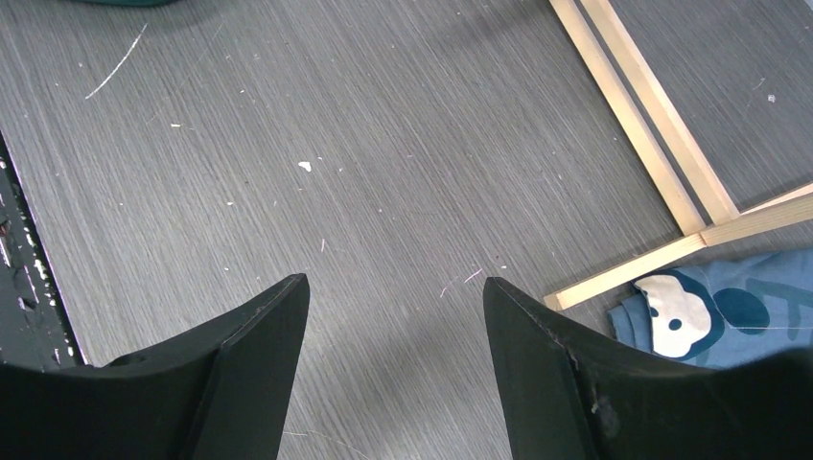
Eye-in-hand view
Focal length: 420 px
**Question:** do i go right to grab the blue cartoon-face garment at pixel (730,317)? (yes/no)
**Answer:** Yes.

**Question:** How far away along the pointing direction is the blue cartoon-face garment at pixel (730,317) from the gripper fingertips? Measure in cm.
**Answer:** Roughly 5.5 cm.

